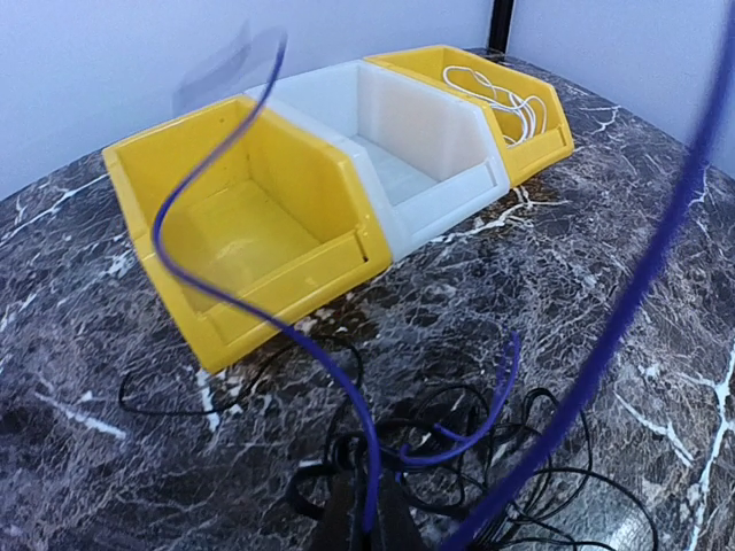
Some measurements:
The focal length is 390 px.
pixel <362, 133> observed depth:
37.1 cm
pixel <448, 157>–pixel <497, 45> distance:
60.6 cm
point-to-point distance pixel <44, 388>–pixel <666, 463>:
38.2 cm
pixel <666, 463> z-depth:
15.9 cm
